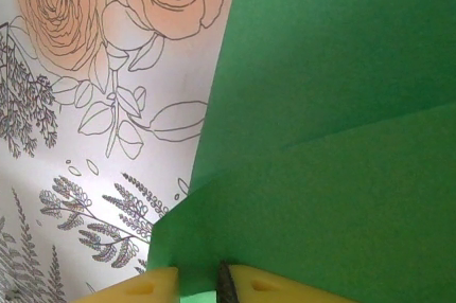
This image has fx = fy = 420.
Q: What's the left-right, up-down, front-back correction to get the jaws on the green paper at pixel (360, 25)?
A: 2.2 centimeters right, 6.0 centimeters up and 0.9 centimeters back, gripper frame.
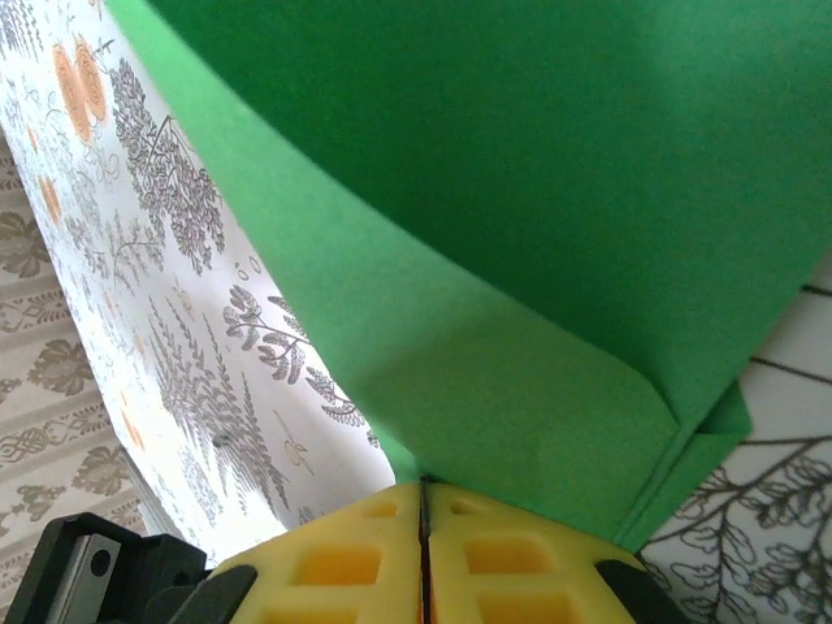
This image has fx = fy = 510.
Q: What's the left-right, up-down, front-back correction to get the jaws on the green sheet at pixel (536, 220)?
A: 1.2 centimeters right, 5.6 centimeters up and 1.2 centimeters back, gripper frame.
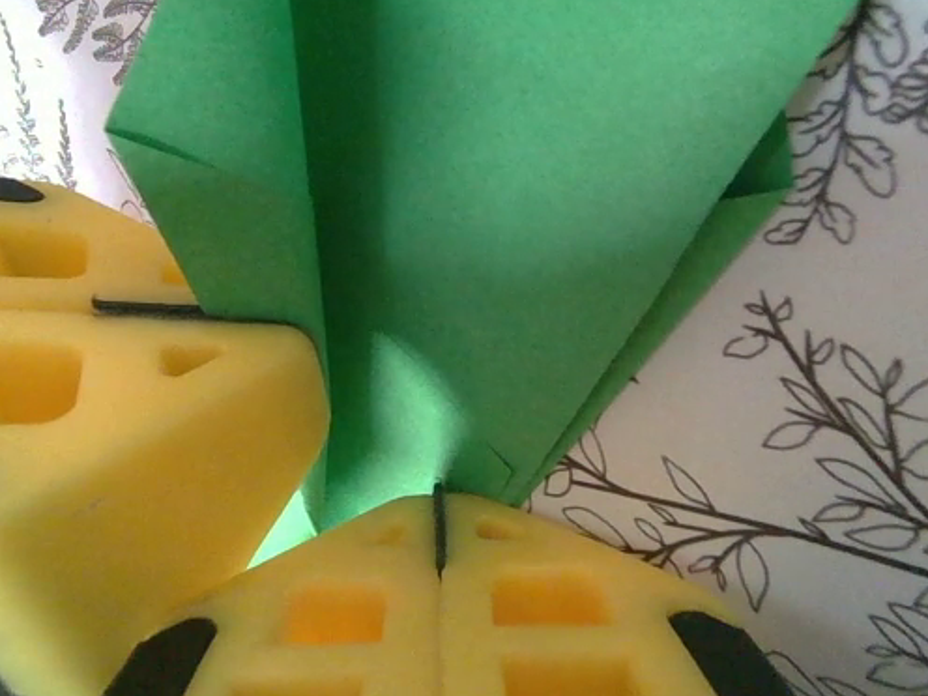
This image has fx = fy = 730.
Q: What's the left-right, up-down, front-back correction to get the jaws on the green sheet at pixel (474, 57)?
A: 0.2 centimeters right, 6.0 centimeters up and 0.5 centimeters back, gripper frame.
